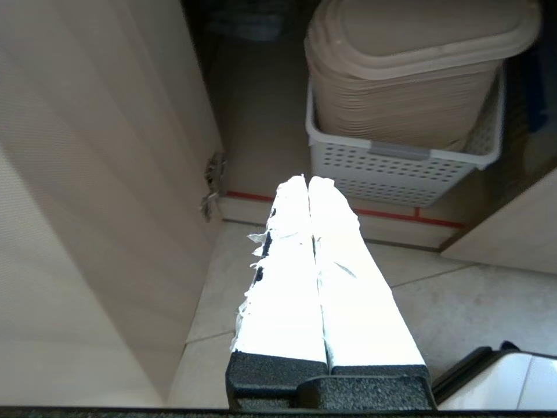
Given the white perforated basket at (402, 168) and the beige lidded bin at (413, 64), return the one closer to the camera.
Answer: beige lidded bin
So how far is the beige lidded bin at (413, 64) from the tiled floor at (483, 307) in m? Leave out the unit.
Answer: 0.500
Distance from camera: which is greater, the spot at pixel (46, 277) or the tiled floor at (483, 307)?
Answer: tiled floor at (483, 307)
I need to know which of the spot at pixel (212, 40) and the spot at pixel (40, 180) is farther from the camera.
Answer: spot at pixel (212, 40)
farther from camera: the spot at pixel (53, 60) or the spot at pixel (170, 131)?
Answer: spot at pixel (170, 131)
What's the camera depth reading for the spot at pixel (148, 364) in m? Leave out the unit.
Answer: 0.498
